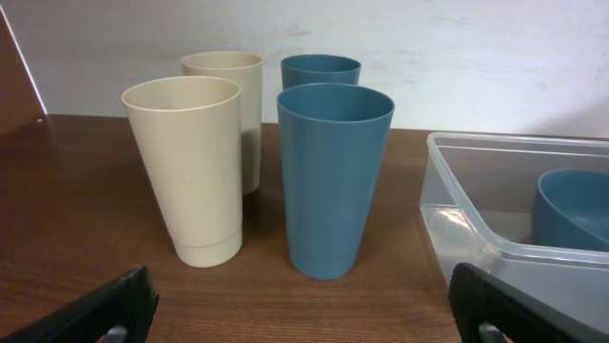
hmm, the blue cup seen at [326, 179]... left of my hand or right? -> Right, judging by the image.
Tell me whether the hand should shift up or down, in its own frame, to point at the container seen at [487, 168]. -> It's down in the gripper's frame.
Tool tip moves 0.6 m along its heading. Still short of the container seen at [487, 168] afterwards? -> No
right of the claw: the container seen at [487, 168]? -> Yes
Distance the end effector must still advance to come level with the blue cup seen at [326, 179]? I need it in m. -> About 0.131 m, forward only.
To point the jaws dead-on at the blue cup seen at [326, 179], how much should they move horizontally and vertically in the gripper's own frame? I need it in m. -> Move 0.016 m right and 0.033 m down.
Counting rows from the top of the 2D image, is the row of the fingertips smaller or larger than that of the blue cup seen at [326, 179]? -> The row number is larger for the fingertips.
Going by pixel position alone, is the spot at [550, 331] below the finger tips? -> Yes.
